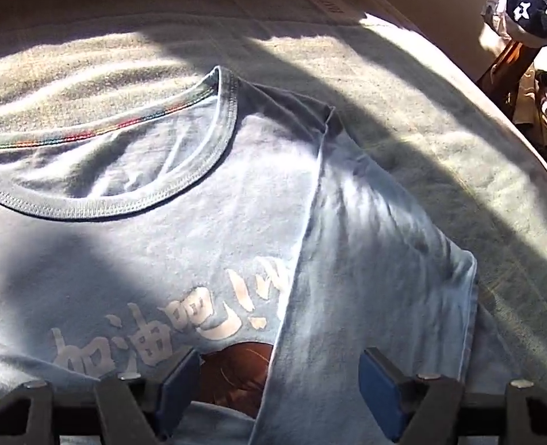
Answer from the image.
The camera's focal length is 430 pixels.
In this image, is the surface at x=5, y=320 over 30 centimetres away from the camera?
nope
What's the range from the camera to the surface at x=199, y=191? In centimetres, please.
about 24.6 centimetres
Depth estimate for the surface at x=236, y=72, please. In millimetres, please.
about 336 millimetres
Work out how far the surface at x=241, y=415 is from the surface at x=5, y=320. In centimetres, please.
about 11.6 centimetres
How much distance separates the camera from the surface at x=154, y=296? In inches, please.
about 7.8 inches
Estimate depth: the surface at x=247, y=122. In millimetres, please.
about 298 millimetres
